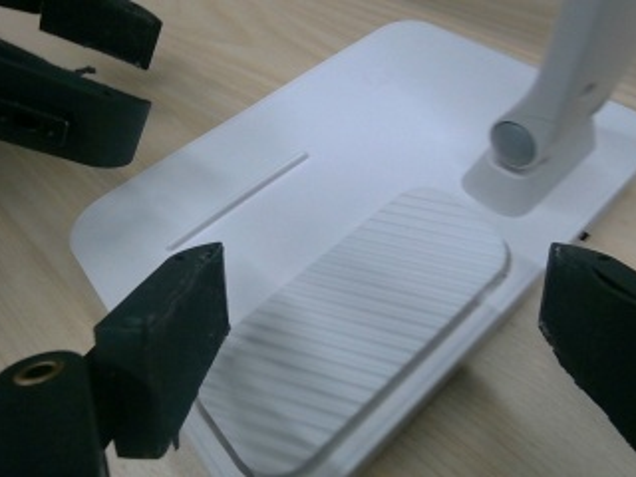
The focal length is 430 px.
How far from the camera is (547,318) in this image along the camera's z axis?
3.22 inches

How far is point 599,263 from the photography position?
7.5 centimetres

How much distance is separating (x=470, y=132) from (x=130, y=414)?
0.13 m

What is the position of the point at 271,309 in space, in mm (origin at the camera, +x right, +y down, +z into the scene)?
(-12, 19, 115)

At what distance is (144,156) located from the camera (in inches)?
7.20

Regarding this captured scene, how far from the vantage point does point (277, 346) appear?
0.11m

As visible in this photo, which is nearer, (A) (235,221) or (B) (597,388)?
(B) (597,388)

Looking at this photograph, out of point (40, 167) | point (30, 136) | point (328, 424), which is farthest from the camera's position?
point (40, 167)

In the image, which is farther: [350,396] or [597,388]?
[350,396]

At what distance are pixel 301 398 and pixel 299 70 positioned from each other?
6.08 inches

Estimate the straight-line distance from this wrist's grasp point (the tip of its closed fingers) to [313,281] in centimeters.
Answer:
1.9

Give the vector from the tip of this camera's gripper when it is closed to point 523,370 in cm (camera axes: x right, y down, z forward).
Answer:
(4.1, 3.0, 0.5)

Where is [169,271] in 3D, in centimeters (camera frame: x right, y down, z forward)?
(-2.6, 0.6, 7.9)

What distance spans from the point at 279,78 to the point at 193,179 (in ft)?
0.25

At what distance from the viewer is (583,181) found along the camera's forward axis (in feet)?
0.42

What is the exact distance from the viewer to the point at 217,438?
101 millimetres

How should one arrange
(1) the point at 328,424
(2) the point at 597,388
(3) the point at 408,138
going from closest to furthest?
(2) the point at 597,388 → (1) the point at 328,424 → (3) the point at 408,138

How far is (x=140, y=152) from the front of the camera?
7.28 inches

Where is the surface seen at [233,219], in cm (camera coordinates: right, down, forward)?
(-2.7, -0.6, 14.1)

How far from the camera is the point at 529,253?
0.12 metres

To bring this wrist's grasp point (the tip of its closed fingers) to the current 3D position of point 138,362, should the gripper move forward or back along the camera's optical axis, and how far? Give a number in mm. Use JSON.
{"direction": "back", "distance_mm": 49}

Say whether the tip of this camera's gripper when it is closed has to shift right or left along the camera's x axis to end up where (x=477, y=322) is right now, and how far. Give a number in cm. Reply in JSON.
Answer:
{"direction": "right", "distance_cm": 2.6}

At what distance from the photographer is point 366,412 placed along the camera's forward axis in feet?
0.32

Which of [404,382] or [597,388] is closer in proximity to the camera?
[597,388]

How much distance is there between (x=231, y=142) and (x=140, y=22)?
0.230 ft

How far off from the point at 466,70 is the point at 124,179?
0.466 feet

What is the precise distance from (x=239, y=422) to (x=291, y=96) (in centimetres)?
12.3
